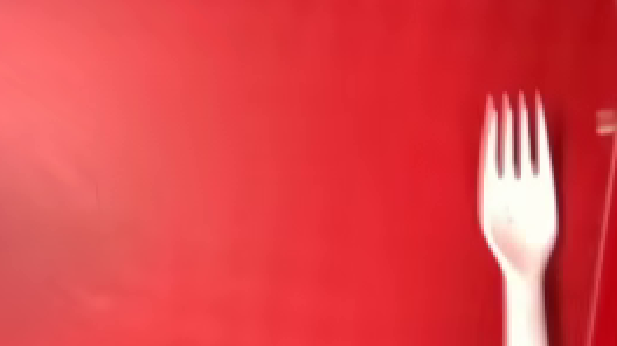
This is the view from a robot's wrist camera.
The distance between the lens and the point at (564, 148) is 10 inches.
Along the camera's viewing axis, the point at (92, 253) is 11 inches out.
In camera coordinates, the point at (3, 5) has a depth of 12 inches.
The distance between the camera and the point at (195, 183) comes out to 11 inches.
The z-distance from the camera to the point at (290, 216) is 11 inches.
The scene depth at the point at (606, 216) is 10 inches.
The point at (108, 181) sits 11 inches from the camera.
